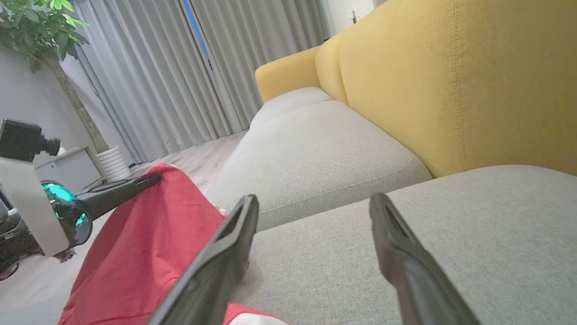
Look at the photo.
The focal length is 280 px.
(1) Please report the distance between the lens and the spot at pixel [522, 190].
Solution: 32.1 cm
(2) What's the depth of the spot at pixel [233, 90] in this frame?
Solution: 358.1 cm
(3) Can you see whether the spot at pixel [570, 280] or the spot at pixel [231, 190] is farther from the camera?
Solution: the spot at pixel [231, 190]
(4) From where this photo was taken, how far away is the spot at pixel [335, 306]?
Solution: 24.1 cm
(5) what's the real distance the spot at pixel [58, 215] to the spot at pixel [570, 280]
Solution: 44.5 cm
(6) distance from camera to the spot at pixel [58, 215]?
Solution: 26.0 cm
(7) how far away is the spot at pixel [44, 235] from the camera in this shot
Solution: 24.7 cm
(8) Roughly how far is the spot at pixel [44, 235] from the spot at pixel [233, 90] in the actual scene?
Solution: 349.7 cm
